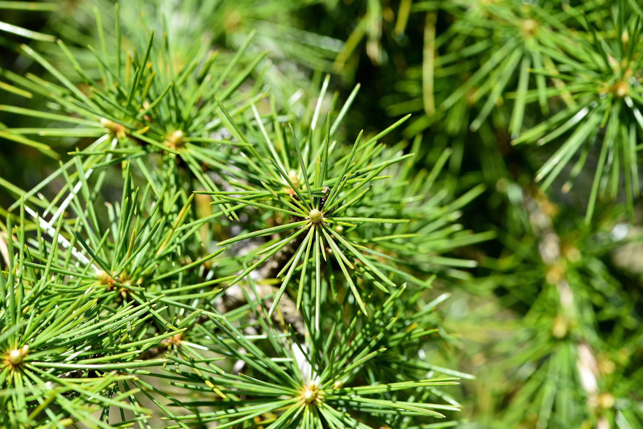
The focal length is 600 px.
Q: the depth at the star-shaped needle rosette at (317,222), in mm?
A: Roughly 156 mm.
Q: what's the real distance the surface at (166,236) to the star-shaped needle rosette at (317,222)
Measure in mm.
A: Roughly 47 mm.
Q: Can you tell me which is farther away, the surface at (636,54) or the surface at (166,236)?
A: The surface at (636,54).
